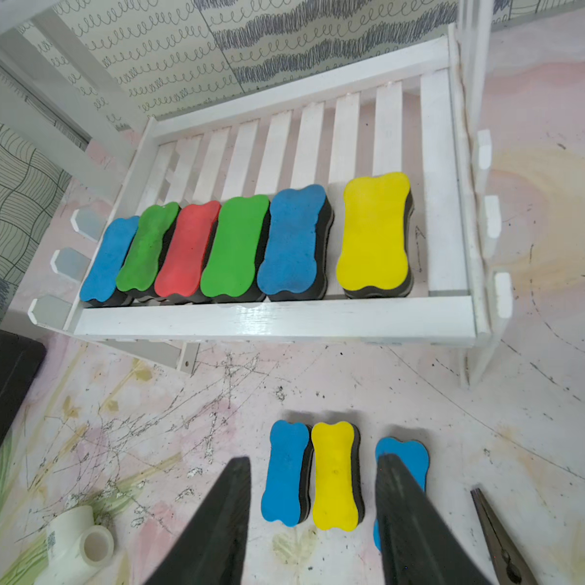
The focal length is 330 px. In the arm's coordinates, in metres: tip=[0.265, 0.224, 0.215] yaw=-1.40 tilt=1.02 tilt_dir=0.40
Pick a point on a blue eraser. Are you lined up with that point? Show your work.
Blue eraser: at (286, 498)
Going straight down, the gripper lands at: (398, 481)
Offset right in the image ≈ -0.088 m
Offset up in the image ≈ -0.012 m
Image right, in the arm's axes = (cos(yaw), sin(yaw)) = (cos(-1.40), sin(-1.40)) = (0.170, -0.985)
Image up, in the arm's axes = (-sin(yaw), cos(yaw)) = (0.985, 0.170)
Move = offset right * image right + offset up * image up = -0.088 * (0.170, -0.985) + (-0.012) * (0.985, 0.170) = (-0.027, 0.085) m
New position = tip + move = (0.265, 0.224) + (-0.027, 0.085) = (0.238, 0.309) m
Distance to move = sqrt((-0.027)^2 + 0.085^2) = 0.089 m
Lined up (within 0.02 m)? 0.089 >= 0.02, so no
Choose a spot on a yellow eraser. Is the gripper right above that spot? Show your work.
Yellow eraser: at (338, 498)
Going straight down, the gripper lands at: (398, 481)
Offset right in the image ≈ -0.045 m
Offset up in the image ≈ -0.012 m
Image right, in the arm's axes = (cos(yaw), sin(yaw)) = (cos(-1.40), sin(-1.40)) = (0.170, -0.985)
Image up, in the arm's axes = (-sin(yaw), cos(yaw)) = (0.985, 0.170)
Move = offset right * image right + offset up * image up = -0.045 * (0.170, -0.985) + (-0.012) * (0.985, 0.170) = (-0.019, 0.042) m
New position = tip + move = (0.265, 0.224) + (-0.019, 0.042) = (0.246, 0.266) m
Distance to move = sqrt((-0.019)^2 + 0.042^2) = 0.046 m
Lined up (within 0.02 m)? 0.046 >= 0.02, so no
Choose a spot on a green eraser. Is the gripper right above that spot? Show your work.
Green eraser: at (156, 222)
Going straight down, the gripper lands at: (398, 481)
Offset right in the image ≈ -0.141 m
Offset up in the image ≈ 0.158 m
Image right, in the arm's axes = (cos(yaw), sin(yaw)) = (cos(-1.40), sin(-1.40)) = (0.170, -0.985)
Image up, in the arm's axes = (-sin(yaw), cos(yaw)) = (0.985, 0.170)
Move = offset right * image right + offset up * image up = -0.141 * (0.170, -0.985) + 0.158 * (0.985, 0.170) = (0.132, 0.166) m
New position = tip + move = (0.265, 0.224) + (0.132, 0.166) = (0.397, 0.390) m
Distance to move = sqrt(0.132^2 + 0.166^2) = 0.212 m
Lined up (within 0.02 m)? 0.212 >= 0.02, so no
